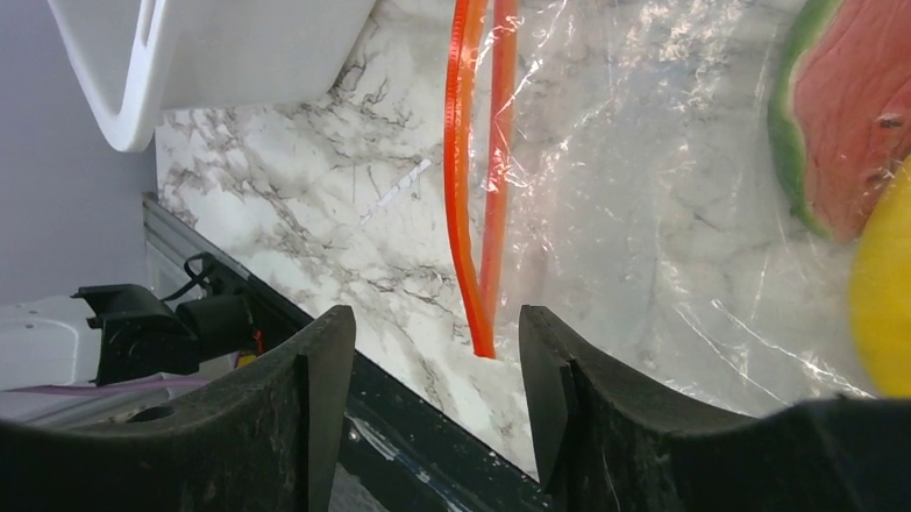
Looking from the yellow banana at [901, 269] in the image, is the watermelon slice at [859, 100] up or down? up
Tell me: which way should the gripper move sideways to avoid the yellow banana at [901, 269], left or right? left
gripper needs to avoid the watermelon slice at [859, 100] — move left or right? left
